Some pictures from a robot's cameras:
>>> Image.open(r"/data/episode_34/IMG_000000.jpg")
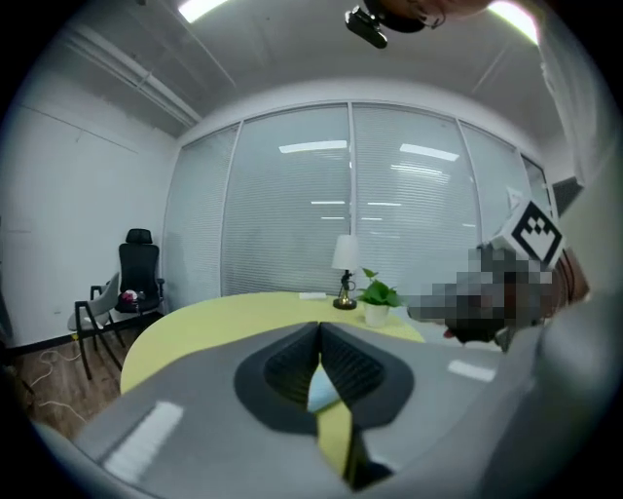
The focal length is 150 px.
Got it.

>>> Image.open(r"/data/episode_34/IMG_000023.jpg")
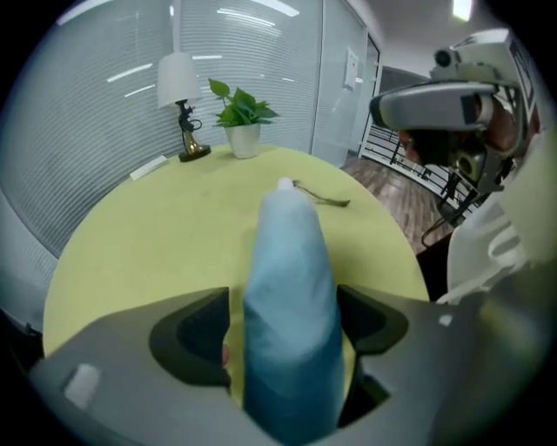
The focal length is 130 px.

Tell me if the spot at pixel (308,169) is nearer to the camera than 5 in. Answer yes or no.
No.
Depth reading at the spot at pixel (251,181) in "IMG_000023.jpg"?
~10.7 in.
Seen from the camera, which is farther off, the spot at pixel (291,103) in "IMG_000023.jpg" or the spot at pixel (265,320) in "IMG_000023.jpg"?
The spot at pixel (291,103) in "IMG_000023.jpg".
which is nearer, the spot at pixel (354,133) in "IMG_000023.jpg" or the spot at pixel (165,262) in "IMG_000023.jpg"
The spot at pixel (165,262) in "IMG_000023.jpg".
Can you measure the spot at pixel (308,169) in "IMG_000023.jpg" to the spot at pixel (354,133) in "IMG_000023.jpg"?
~101.0 in.
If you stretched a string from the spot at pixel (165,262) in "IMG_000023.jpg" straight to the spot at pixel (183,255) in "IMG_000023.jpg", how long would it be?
~1.1 in.
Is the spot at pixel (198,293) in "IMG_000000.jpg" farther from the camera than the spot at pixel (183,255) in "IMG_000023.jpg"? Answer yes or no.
Yes.
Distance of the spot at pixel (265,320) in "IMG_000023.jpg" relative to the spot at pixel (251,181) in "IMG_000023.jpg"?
~10.2 in.
